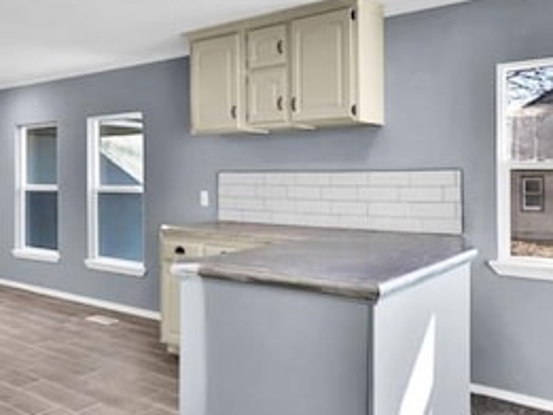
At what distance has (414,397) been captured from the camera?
7.13 ft

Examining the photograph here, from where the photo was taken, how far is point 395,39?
11.6 ft

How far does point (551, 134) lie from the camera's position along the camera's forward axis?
9.94 feet

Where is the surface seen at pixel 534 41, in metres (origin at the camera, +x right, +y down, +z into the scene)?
(1.39, -0.90, 3.01)

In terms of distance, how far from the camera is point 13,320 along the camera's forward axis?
16.7 feet

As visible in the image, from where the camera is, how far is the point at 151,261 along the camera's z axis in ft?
17.0

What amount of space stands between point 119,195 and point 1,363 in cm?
203

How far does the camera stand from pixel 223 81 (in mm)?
3989

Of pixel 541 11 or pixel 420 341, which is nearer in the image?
pixel 420 341

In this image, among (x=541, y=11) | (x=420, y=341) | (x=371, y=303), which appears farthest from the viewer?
(x=541, y=11)

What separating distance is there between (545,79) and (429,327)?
63.6 inches

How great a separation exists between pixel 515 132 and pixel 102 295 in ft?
13.2

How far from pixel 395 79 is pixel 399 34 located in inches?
10.9

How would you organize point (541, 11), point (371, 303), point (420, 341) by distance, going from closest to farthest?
point (371, 303) → point (420, 341) → point (541, 11)

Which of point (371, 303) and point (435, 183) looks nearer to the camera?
point (371, 303)

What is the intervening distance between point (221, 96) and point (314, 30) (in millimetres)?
867

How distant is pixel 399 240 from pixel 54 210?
4421 millimetres

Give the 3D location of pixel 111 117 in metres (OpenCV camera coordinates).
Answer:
(-1.56, -0.87, 5.44)

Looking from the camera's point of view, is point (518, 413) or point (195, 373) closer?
point (195, 373)

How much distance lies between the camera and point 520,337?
3156 mm

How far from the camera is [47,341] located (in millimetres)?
4466

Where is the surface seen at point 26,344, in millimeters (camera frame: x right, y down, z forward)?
(-1852, 997, 4418)

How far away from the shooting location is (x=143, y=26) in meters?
4.02
